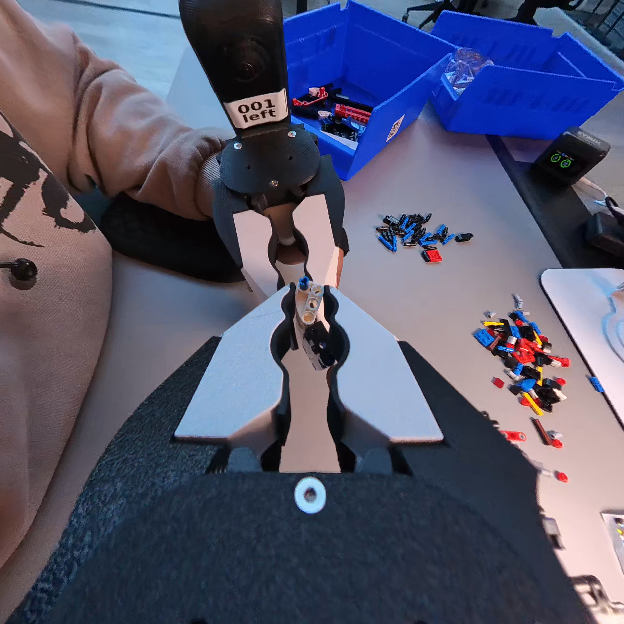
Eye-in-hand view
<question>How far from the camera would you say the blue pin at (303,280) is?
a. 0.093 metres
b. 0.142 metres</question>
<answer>b.</answer>
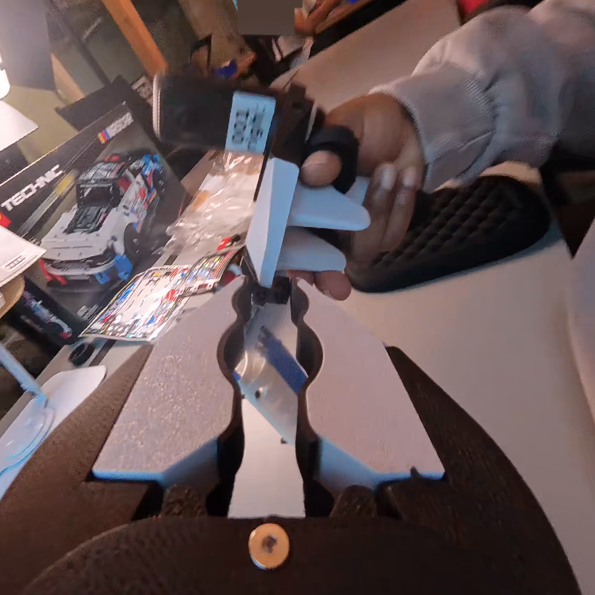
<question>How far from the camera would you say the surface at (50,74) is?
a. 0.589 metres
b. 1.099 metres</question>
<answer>a.</answer>
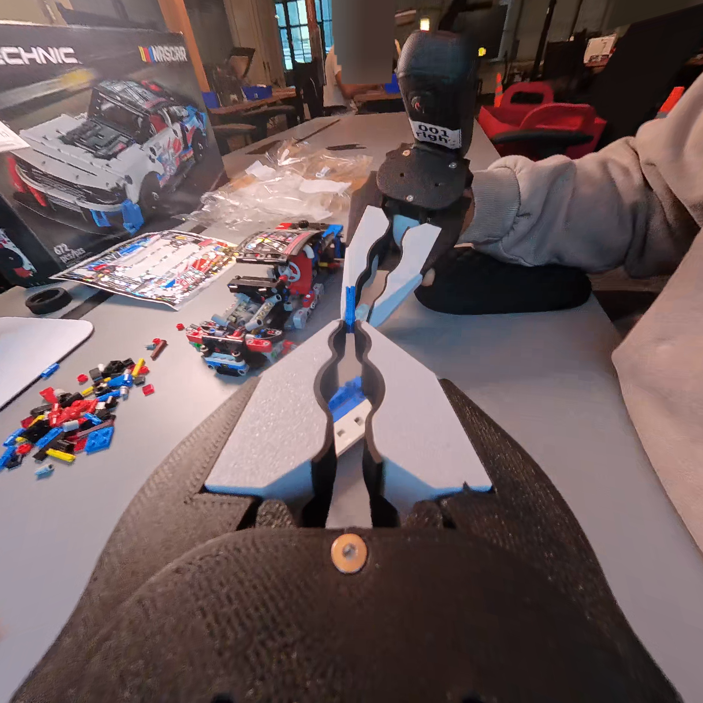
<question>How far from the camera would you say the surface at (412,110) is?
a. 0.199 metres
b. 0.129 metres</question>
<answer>a.</answer>
